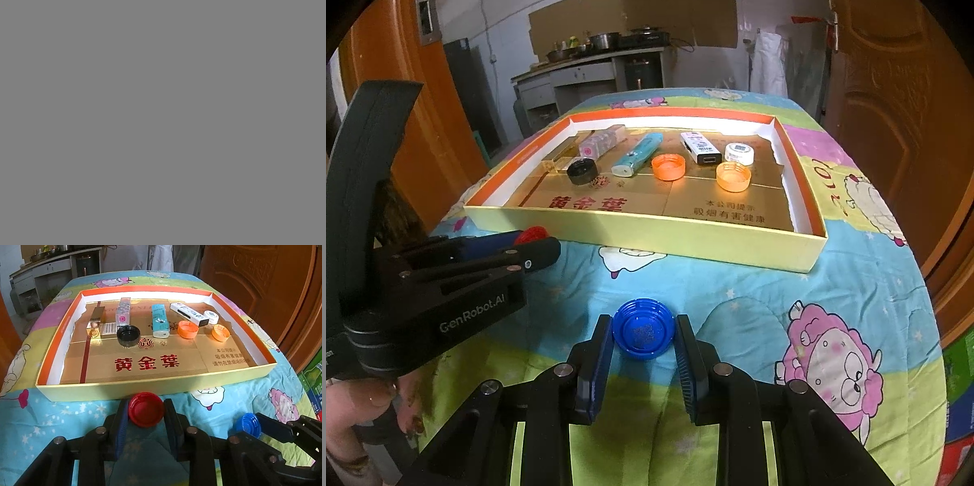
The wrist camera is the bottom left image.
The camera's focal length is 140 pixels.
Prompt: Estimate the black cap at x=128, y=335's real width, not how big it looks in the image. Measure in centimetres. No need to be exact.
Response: 3 cm

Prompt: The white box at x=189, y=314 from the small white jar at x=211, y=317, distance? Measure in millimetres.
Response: 43 mm

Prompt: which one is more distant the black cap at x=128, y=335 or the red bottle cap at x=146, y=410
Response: The black cap

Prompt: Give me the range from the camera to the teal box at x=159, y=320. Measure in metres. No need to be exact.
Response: 0.20 m

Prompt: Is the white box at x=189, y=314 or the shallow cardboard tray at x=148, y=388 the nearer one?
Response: The shallow cardboard tray

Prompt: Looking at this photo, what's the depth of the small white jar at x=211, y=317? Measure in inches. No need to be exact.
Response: 9 in

